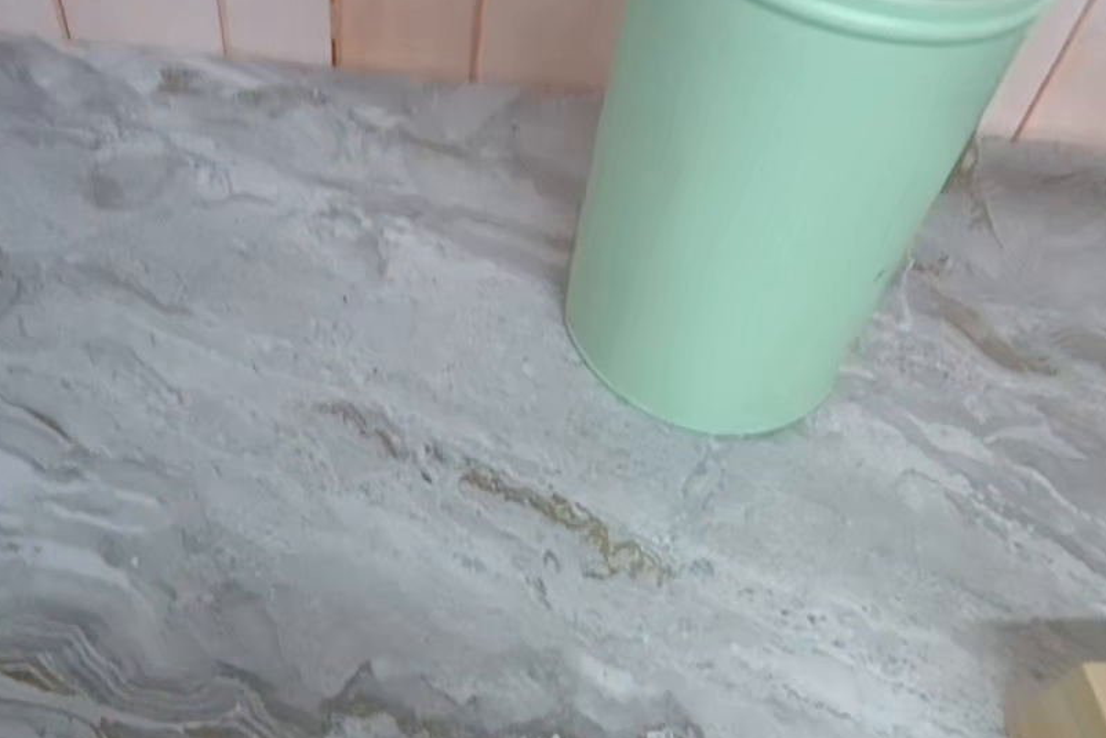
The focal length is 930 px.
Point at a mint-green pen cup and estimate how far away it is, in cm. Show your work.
Position in the image: (795, 144)
Edges: (610, 70), (971, 142)
Span in the image = √((971 − 610)² + (142 − 70)²) = 368 px
True span ≈ 9.6 cm
Depth = focal length × true span / span in the image = 930 × 9.6 / 368 = 24.3 cm
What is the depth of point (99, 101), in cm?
37.1
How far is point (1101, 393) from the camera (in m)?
0.349
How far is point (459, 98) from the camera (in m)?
0.401
